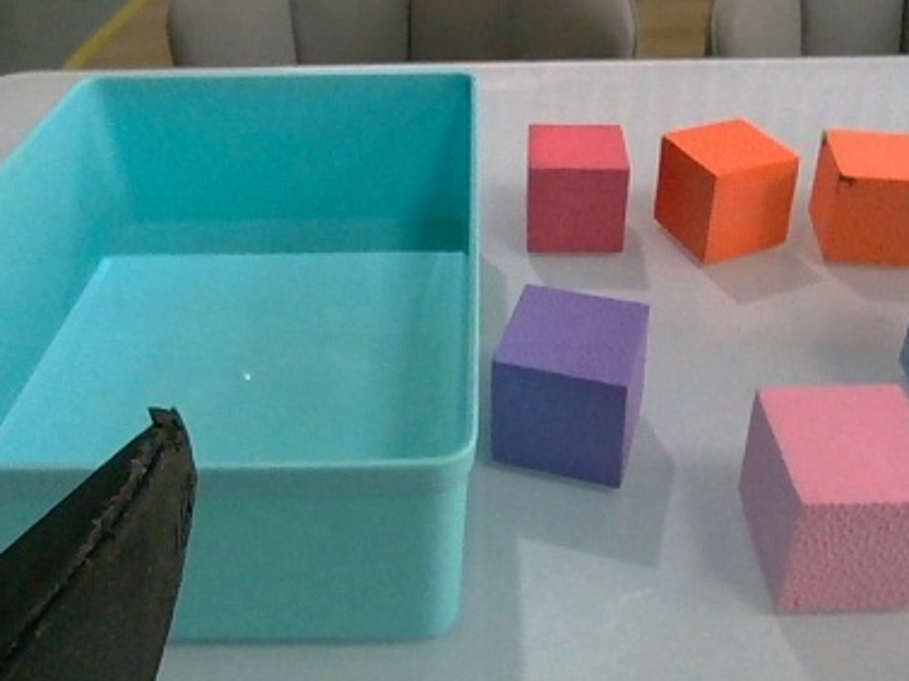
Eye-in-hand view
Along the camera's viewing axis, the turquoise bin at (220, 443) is 44.8cm out.
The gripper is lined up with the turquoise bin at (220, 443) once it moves 12.6cm left and 25.2cm down.
